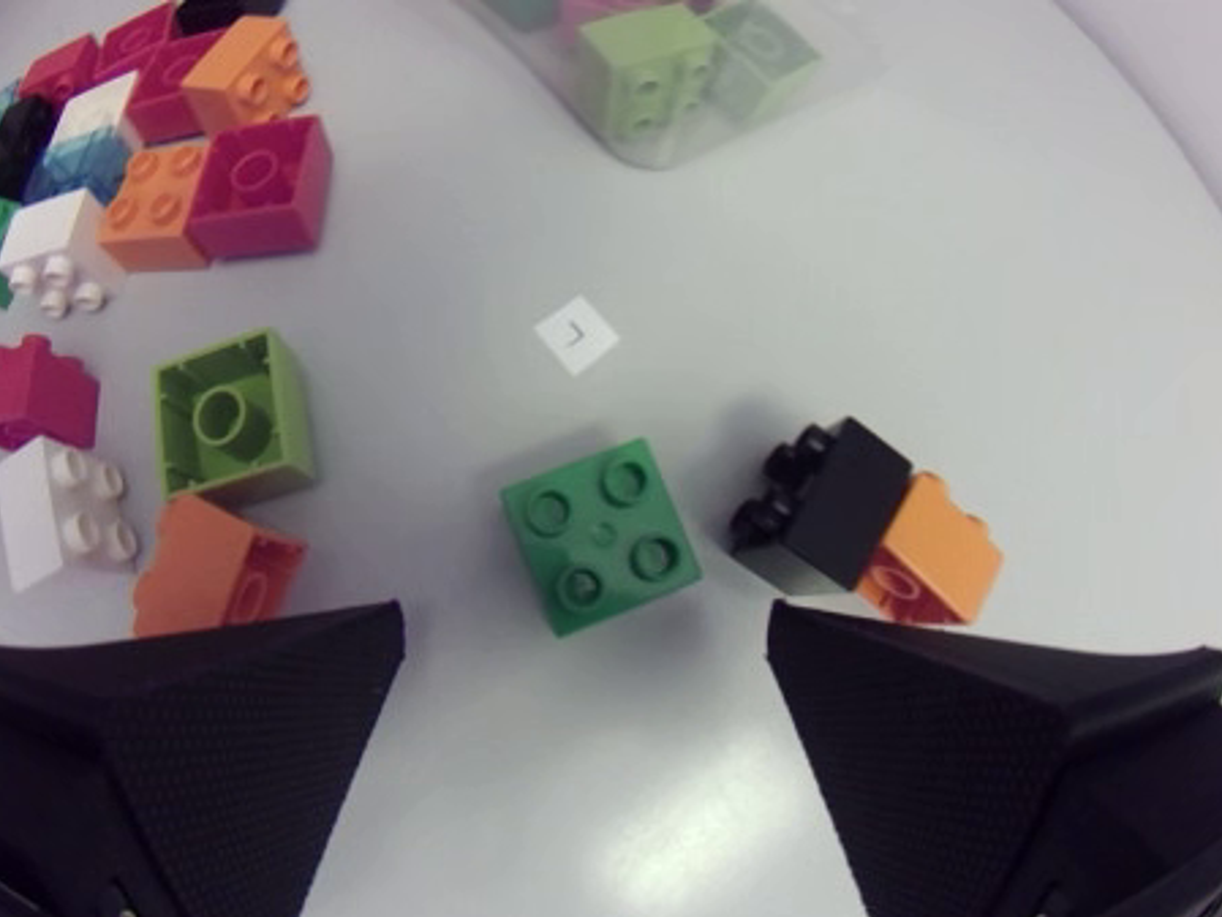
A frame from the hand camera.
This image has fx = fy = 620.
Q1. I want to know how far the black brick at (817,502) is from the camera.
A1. 114mm.

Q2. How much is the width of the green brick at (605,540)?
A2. 31mm.

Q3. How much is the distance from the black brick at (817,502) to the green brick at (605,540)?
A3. 42mm.

